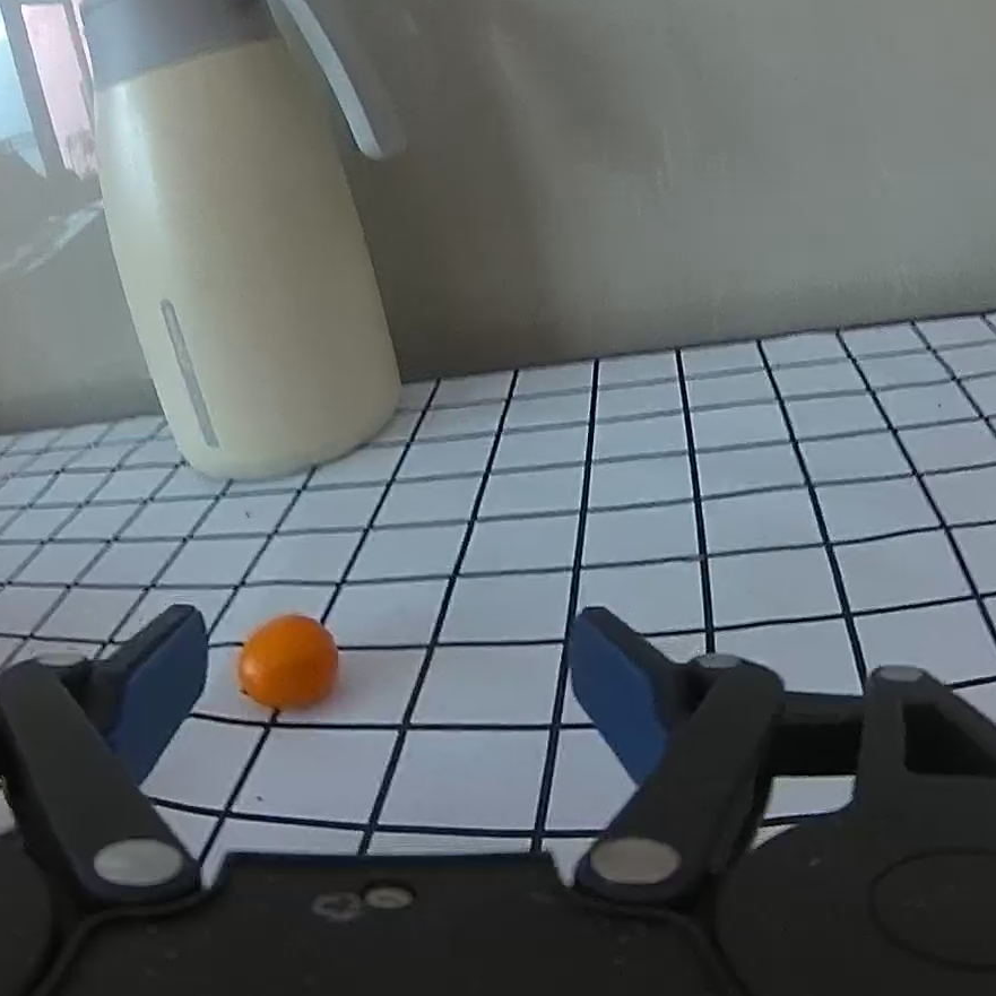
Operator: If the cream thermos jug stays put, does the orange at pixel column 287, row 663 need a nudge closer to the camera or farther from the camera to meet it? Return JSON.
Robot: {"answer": "farther"}
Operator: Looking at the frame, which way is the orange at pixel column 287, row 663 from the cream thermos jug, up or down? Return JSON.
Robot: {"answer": "down"}
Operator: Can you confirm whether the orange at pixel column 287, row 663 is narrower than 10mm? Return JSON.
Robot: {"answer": false}
